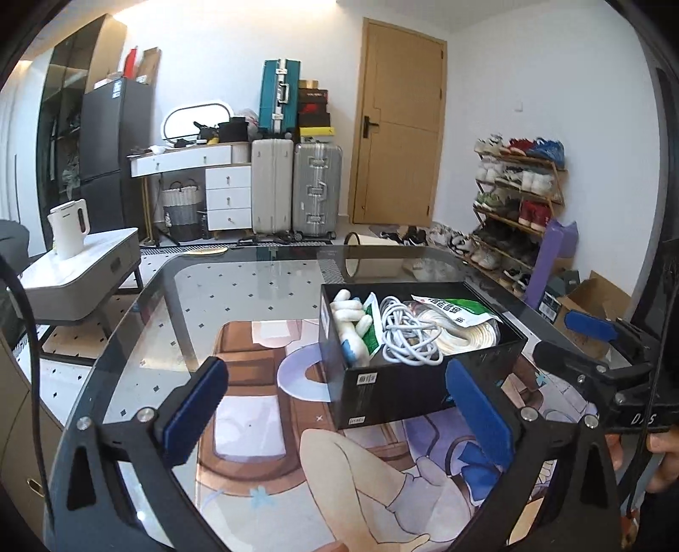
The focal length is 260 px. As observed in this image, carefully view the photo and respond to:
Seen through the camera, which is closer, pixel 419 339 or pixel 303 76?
pixel 419 339

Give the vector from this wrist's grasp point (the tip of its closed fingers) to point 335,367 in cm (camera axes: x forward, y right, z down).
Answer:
(5.9, -0.2, 3.0)

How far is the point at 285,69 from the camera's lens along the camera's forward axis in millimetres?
1362

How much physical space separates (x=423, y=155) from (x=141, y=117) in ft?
8.774

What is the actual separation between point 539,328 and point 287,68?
2.023m

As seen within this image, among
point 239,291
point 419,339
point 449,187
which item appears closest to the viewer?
point 419,339

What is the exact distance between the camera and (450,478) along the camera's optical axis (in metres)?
0.144

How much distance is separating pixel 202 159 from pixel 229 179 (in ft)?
0.885

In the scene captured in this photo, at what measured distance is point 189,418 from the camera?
0.066 meters

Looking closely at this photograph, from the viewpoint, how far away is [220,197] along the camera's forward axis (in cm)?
170.0

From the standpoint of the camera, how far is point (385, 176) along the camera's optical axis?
91.66 inches

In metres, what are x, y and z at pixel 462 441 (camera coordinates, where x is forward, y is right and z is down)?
(0.175, 0.107, 0.137)

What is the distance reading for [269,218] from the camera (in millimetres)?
1839

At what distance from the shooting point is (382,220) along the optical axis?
2545 mm

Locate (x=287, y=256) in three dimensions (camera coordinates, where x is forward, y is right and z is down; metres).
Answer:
(0.532, -0.103, -0.052)

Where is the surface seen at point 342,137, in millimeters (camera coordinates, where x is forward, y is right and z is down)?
(2072, 43, -1288)

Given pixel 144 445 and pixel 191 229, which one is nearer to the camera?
pixel 144 445

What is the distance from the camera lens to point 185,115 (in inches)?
62.46

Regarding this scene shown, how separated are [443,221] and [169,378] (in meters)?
2.642

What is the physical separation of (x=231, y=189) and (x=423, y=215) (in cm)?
190.4

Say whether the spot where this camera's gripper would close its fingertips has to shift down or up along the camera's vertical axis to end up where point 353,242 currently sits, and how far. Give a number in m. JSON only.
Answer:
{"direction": "up", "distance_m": 0.241}

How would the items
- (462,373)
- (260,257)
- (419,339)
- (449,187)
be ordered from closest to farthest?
(462,373)
(419,339)
(260,257)
(449,187)

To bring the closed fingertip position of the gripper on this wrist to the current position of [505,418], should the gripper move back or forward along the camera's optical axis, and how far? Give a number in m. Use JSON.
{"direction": "back", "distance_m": 0.071}

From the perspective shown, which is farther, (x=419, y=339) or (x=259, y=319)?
(x=259, y=319)

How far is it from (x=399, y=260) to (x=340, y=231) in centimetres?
170.7

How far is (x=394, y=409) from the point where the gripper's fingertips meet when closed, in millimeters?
99

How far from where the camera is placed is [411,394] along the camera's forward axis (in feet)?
0.590
